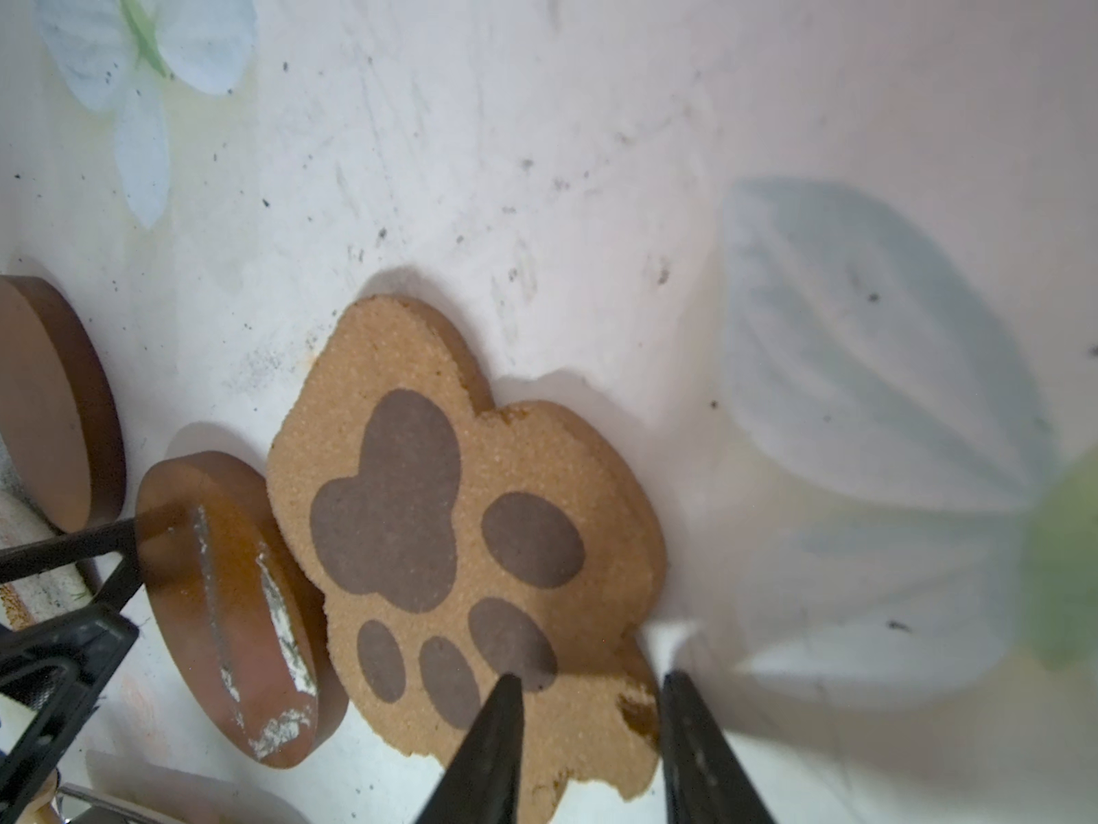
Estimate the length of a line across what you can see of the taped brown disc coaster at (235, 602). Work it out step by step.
Real size ≈ 10.3 cm
Opposite edges: (164, 461), (309, 752)
Size in the image = sqrt((309 - 164)^2 + (752 - 461)^2) = 325 px
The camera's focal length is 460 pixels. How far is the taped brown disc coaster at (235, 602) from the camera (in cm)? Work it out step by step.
Depth = focal length * real size / size in the image = 460 * 10.3 / 325 = 14.6 cm
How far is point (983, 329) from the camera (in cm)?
6.2
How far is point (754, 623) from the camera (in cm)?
8.5
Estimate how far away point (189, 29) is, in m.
0.121
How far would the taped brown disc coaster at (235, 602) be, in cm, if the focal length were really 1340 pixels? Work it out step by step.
Depth = focal length * real size / size in the image = 1340 * 10.3 / 325 = 42.5 cm
